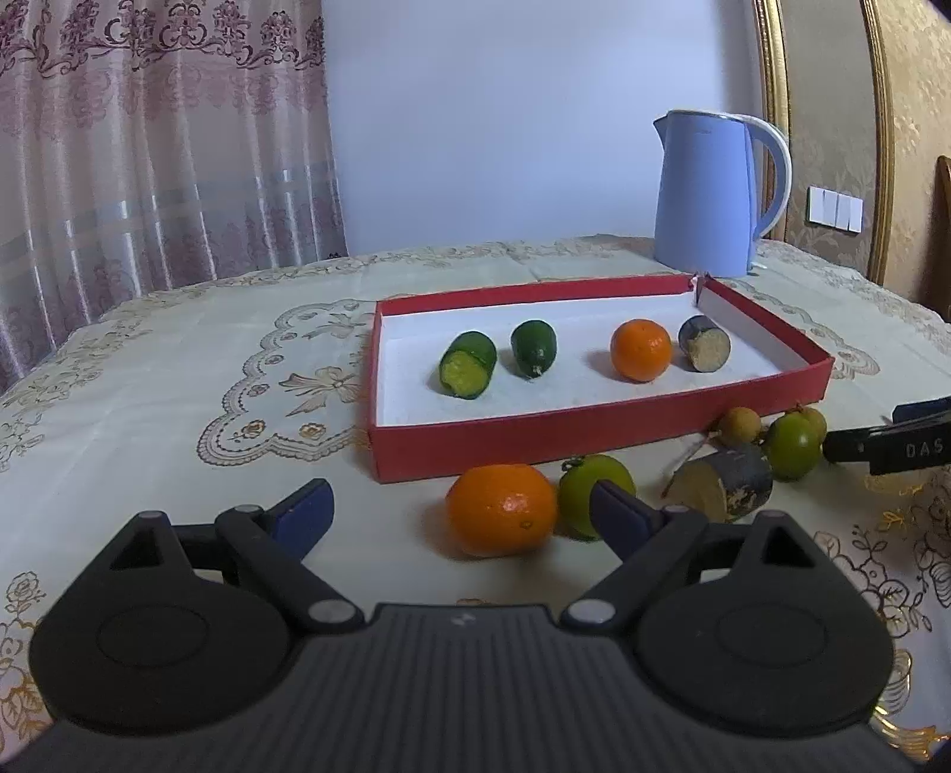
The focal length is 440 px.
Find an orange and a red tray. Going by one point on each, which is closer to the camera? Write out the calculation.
Orange: pixel (503, 508), depth ~ 15.4 cm
Red tray: pixel (427, 449), depth ~ 20.6 cm
Comparison: 15.4 < 20.6
Closer: orange
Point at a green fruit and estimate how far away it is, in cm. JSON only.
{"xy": [582, 471], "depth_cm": 17.3}
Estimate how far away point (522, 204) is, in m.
1.157
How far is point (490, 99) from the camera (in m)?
1.028
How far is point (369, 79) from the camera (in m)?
1.071
